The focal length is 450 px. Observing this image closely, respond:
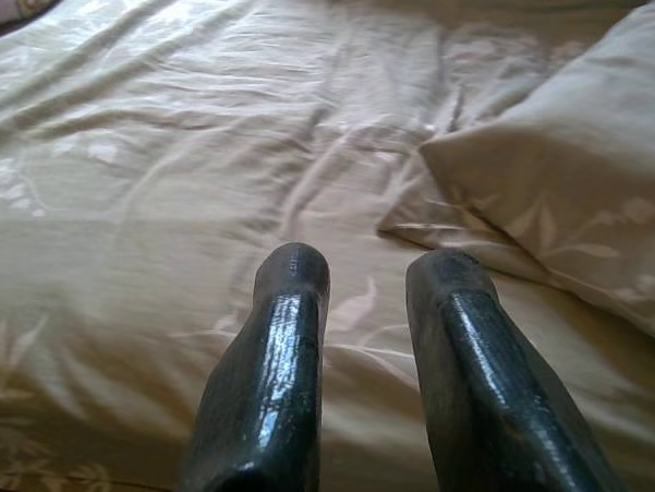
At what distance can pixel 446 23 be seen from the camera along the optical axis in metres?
0.527

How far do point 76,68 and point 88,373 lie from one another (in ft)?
1.073

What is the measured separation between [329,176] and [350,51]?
0.201 metres

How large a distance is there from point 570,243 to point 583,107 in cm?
8.6

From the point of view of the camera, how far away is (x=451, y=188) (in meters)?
0.324

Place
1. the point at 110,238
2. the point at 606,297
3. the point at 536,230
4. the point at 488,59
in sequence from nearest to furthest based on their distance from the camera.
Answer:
1. the point at 606,297
2. the point at 536,230
3. the point at 110,238
4. the point at 488,59

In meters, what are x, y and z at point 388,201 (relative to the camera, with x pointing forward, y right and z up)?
(0.342, 0.048, 0.035)

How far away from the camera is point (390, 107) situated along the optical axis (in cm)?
41.5

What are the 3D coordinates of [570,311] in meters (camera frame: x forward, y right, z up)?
(0.277, 0.156, -0.042)

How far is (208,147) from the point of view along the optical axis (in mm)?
378

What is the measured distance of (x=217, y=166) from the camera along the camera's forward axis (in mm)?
364

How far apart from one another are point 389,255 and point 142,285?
16.9 cm

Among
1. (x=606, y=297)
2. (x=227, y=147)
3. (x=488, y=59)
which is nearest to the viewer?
(x=606, y=297)

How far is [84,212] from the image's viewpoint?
1.093 feet

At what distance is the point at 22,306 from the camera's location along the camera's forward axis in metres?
0.289

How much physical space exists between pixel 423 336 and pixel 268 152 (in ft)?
1.022

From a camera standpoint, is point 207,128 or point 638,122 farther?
point 207,128

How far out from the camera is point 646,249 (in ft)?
0.786

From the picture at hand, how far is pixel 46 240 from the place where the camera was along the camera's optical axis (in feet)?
1.039

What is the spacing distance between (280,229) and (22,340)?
0.180 meters

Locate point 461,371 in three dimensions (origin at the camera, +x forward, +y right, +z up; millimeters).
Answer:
(64, 20, -18)

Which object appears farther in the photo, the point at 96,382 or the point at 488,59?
the point at 488,59
